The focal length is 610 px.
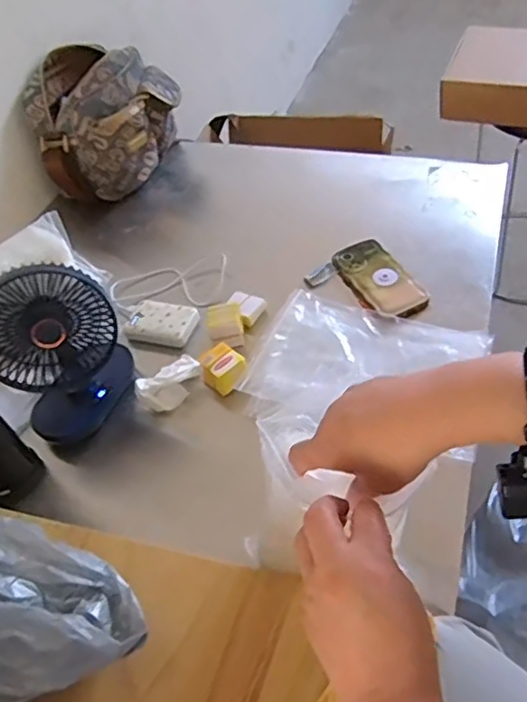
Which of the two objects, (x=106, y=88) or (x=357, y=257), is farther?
(x=106, y=88)

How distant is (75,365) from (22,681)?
35.6cm

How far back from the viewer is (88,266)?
36.64 inches

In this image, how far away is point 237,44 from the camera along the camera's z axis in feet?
6.05

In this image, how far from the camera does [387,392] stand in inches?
16.10

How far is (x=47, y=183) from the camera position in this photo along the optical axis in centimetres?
109.7

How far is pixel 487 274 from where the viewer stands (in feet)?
2.83

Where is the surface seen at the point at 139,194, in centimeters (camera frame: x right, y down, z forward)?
(-22.2, -29.1, 115.0)

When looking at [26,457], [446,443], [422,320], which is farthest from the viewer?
[422,320]

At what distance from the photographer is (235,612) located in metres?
0.58

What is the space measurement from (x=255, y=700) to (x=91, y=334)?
1.465 ft

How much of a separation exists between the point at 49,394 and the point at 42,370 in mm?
36

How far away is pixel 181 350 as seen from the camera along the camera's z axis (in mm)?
855

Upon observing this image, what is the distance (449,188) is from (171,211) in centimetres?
54.5

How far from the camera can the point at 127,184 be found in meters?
1.10

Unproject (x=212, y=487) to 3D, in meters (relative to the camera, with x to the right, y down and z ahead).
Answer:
(-0.058, 0.165, 0.758)

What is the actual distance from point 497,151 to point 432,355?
1224 mm

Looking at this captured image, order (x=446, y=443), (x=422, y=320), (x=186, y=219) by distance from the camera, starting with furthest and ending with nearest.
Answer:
(x=186, y=219)
(x=422, y=320)
(x=446, y=443)

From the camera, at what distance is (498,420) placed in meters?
0.36

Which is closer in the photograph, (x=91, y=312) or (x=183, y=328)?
(x=91, y=312)

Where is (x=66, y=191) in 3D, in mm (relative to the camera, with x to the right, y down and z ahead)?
(-330, -275, 1085)
